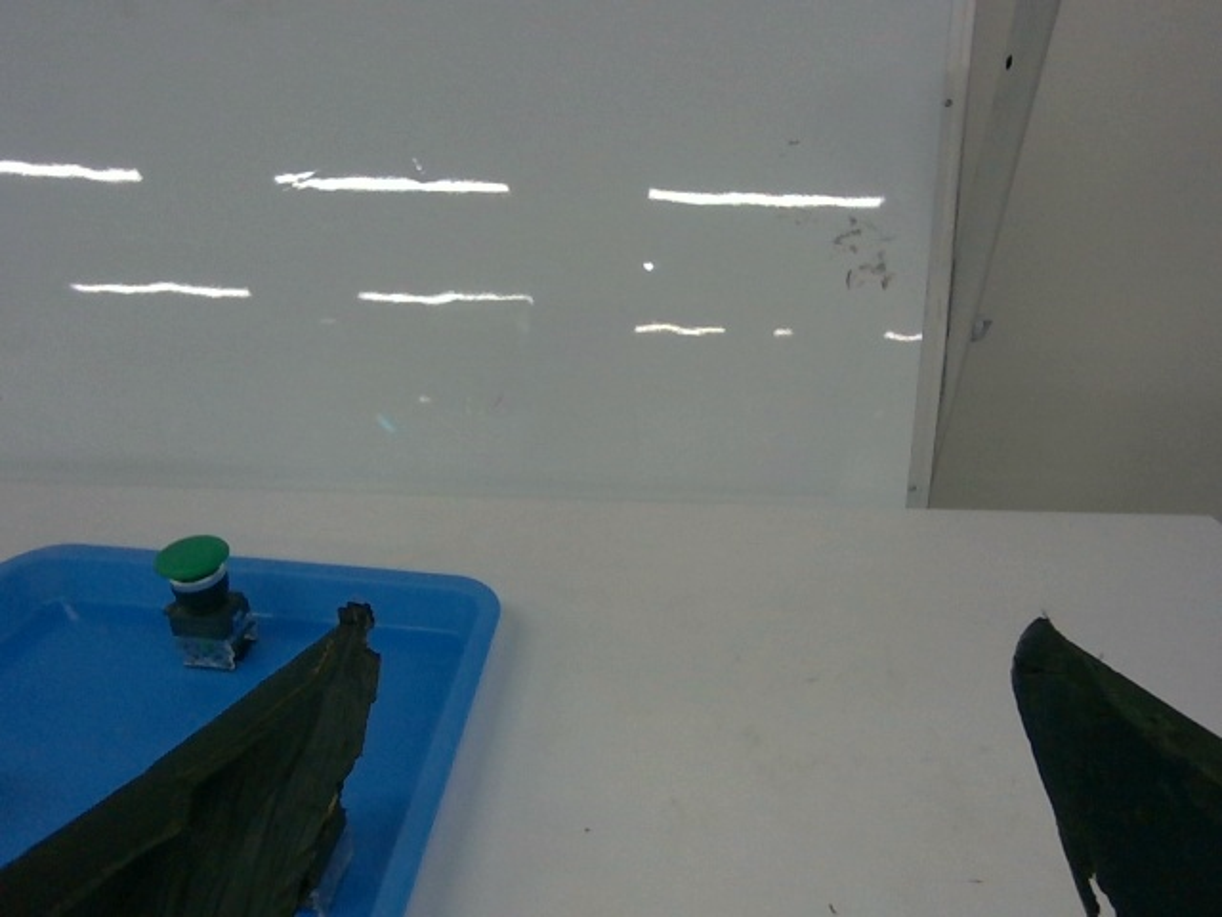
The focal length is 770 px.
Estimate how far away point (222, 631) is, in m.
0.432
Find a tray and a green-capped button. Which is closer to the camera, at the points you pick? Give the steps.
Tray: pixel (86, 631), depth ≈ 47.5 cm
Green-capped button: pixel (193, 558), depth ≈ 41.9 cm
Depths: 41.9 < 47.5
Closer to the camera: green-capped button
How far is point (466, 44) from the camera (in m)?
0.571
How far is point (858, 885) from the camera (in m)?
0.359
